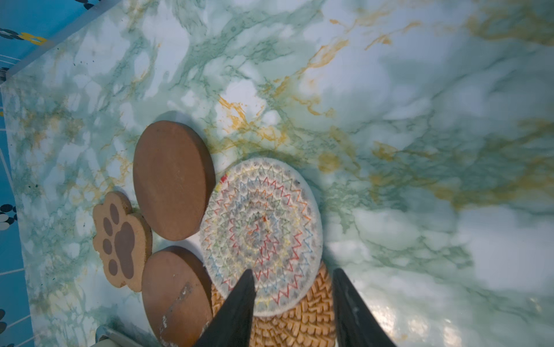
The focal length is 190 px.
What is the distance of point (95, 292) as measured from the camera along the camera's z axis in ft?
0.957

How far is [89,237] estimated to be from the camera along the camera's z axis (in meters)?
0.288

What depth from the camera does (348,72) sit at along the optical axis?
12.3 centimetres

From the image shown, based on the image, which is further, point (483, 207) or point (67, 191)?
point (67, 191)

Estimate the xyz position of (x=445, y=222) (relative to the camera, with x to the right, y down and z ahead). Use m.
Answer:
(0.085, 0.028, 0.108)

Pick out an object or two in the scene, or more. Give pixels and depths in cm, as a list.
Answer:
- white woven round [261, 228]: 14.7 cm

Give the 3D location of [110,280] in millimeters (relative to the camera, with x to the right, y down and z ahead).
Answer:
(-243, 139, 257)

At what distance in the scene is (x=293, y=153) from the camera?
0.143m

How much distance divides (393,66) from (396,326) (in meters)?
0.149

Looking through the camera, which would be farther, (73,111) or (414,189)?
(73,111)

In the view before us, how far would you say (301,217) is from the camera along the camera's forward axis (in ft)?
0.434

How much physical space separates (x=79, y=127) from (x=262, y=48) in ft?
1.017

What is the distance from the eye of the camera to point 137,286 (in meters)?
0.231

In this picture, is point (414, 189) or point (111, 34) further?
point (111, 34)

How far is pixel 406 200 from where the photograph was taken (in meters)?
0.115

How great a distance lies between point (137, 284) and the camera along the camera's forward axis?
0.231m

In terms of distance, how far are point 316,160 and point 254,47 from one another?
9.5 centimetres

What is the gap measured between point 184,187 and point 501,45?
23.0 centimetres
